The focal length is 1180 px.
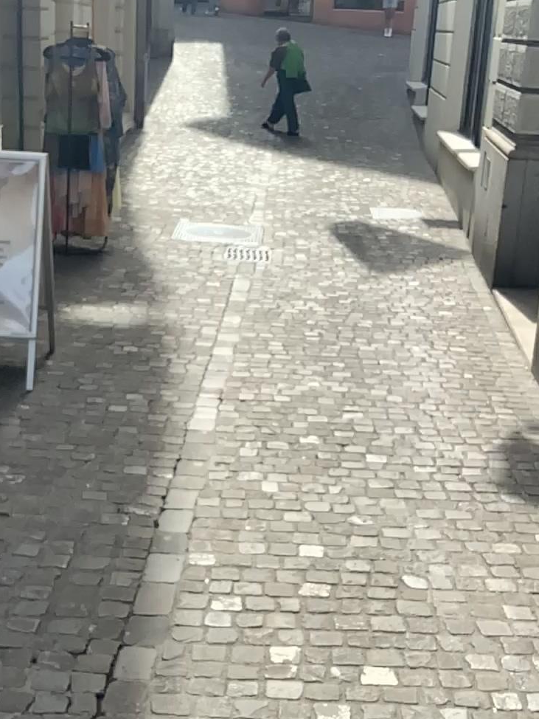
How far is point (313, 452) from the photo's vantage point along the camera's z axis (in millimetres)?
4927

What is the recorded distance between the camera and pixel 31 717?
2.93 metres

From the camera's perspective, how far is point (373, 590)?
3.75m

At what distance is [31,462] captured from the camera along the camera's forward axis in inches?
182

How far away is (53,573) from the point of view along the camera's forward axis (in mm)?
3734

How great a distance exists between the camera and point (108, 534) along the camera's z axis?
4045 mm

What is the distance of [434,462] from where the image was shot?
4.96 meters

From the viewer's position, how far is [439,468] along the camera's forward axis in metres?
4.90

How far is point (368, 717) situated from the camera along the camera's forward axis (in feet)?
9.87
